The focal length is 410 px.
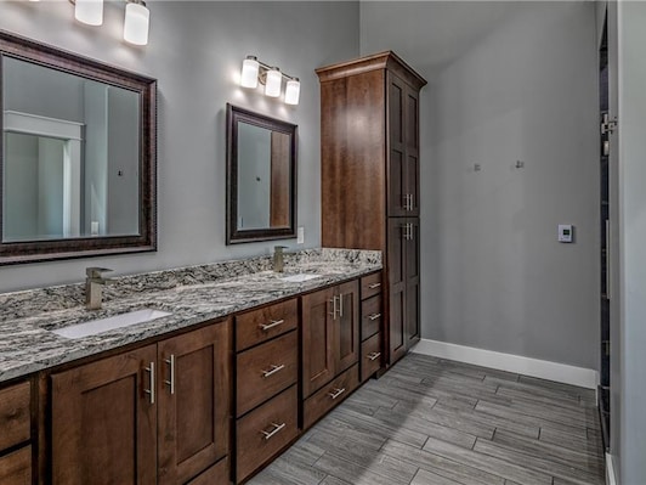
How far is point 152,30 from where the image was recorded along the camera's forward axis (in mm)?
2022

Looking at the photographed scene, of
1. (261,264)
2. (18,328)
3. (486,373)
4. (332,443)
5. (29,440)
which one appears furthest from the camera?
(486,373)

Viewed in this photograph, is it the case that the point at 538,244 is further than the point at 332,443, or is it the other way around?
the point at 538,244

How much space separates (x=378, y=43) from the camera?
3.89 metres

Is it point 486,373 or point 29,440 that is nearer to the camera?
point 29,440

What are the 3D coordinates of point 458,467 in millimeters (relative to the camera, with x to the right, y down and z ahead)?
(674, 1121, 2078)

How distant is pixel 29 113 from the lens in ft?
5.20

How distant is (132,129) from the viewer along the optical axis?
195 centimetres

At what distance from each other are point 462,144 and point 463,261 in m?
0.99

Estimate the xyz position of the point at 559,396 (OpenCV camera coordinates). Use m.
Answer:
(1.63, 1.07, 2.91)

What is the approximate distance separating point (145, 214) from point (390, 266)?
183cm

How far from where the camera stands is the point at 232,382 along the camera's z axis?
69.4 inches

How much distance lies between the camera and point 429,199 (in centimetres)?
365

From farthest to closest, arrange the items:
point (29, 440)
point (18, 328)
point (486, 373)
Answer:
point (486, 373) → point (18, 328) → point (29, 440)

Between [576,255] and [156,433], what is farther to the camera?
[576,255]

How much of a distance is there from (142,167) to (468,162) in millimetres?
2580

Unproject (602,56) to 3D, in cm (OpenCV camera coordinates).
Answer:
(188, -125, 284)

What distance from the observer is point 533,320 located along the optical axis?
326 cm

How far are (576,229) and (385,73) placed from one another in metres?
1.80

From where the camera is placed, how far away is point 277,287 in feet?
7.12

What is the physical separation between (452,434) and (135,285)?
191 centimetres

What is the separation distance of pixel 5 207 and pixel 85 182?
332 mm

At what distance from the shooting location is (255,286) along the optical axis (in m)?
2.22
